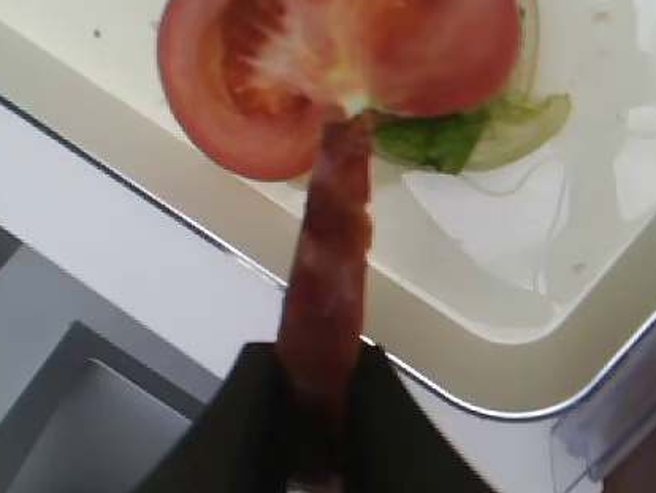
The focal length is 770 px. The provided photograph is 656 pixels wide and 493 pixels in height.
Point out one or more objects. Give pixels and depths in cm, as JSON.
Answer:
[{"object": "tray", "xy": [471, 360], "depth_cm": 23.5}, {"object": "meat patty", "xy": [336, 248], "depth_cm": 11.0}]

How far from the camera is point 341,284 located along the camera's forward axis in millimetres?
109

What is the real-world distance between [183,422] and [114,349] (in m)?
0.067

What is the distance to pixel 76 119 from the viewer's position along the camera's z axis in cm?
23.0

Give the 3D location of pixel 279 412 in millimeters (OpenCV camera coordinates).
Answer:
(-6, 22, 103)

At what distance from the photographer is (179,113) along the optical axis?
0.678 ft

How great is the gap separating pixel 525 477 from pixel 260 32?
0.166 m

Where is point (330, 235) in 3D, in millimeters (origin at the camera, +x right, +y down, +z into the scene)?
(0, -2, 111)

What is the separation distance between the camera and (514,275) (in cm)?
23.1

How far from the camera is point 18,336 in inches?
19.53

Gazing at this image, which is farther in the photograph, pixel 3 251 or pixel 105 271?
pixel 3 251

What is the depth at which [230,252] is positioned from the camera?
0.224 meters

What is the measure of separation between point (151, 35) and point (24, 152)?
0.067m

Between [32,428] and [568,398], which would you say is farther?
[32,428]

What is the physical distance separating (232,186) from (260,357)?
0.133 metres

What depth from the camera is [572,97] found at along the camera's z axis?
0.678 ft

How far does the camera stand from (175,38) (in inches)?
7.71

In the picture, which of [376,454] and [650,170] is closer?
[376,454]
